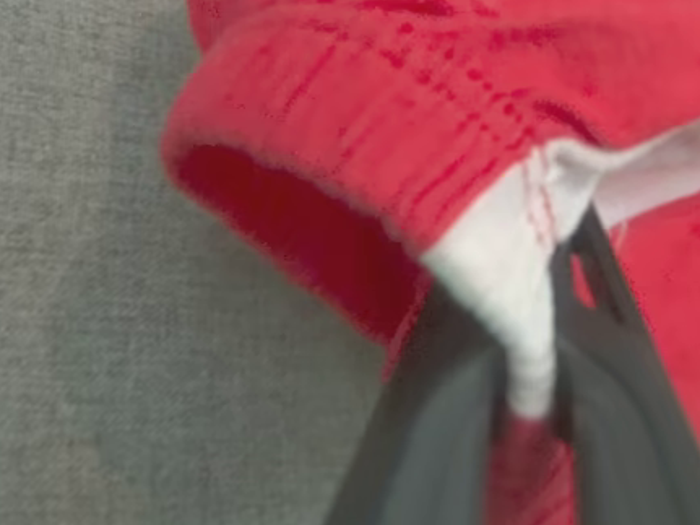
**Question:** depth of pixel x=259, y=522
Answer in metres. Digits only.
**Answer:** 0.142

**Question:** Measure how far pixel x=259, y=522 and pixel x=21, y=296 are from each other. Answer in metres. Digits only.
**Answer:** 0.052

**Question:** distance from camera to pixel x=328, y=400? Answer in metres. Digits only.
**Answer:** 0.150

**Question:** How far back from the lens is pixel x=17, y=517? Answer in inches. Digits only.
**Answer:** 5.0

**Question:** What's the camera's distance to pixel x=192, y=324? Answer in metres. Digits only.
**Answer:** 0.143

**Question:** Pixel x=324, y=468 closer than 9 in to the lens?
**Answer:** Yes

